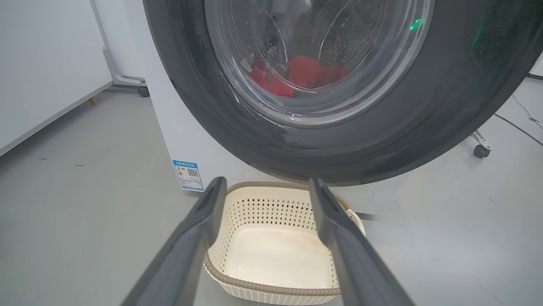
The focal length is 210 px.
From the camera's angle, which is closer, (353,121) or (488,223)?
(353,121)

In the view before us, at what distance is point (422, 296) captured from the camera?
0.434m

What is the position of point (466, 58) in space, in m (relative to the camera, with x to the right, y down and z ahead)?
(0.245, -0.131, 0.246)

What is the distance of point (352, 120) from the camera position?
354 mm

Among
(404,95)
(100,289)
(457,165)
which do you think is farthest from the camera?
(457,165)

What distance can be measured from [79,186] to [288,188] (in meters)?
0.647

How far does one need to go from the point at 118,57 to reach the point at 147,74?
91.1cm

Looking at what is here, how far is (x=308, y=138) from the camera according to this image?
367 mm

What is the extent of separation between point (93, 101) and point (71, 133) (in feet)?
0.917

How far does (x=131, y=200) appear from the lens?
591 mm

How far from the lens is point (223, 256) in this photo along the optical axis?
0.436 metres

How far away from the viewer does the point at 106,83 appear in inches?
39.65

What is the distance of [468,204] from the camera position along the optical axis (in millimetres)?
622

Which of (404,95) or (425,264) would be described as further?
(425,264)

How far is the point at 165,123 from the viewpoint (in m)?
0.446

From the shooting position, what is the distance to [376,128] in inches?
13.47

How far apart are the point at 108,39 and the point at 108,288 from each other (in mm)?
1094

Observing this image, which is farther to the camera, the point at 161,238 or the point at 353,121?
the point at 161,238

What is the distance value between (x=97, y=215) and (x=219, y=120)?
47.5 cm

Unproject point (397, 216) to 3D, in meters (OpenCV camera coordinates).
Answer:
(0.362, 0.155, 0.585)

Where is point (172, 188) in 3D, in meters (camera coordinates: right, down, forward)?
(-0.306, 0.078, 0.633)

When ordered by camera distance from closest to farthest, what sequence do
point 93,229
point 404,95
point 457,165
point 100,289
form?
point 404,95
point 100,289
point 93,229
point 457,165

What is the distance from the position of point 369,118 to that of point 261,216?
0.332m
